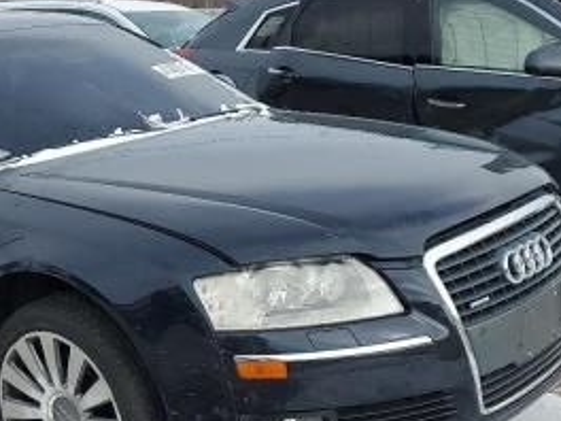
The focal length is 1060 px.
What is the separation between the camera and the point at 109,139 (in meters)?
3.77

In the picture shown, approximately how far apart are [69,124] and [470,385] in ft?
5.57

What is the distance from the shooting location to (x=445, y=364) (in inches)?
118

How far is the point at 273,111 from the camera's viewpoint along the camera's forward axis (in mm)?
4542

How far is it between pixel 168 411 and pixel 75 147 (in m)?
1.14

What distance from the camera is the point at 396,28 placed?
6.23 m

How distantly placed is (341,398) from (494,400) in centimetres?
53

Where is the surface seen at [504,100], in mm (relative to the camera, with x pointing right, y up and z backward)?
(1161, 574, -5788)

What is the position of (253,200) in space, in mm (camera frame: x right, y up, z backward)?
(-79, 28, -3088)

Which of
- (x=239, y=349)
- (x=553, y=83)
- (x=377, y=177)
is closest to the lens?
(x=239, y=349)

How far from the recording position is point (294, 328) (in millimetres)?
2856

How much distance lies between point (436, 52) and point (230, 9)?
4.72ft

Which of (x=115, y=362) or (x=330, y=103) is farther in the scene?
(x=330, y=103)

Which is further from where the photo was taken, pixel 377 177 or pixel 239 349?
pixel 377 177

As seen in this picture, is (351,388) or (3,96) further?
(3,96)

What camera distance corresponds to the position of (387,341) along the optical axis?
291 cm

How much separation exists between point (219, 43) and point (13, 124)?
3.15 m

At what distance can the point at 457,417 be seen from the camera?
306cm

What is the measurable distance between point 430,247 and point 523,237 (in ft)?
1.63

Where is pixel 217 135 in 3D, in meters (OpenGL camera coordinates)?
(-0.23, 0.28, -3.92)

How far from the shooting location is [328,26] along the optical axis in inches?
253

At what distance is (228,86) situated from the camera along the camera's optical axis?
471 centimetres

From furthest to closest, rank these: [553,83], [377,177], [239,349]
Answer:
[553,83], [377,177], [239,349]
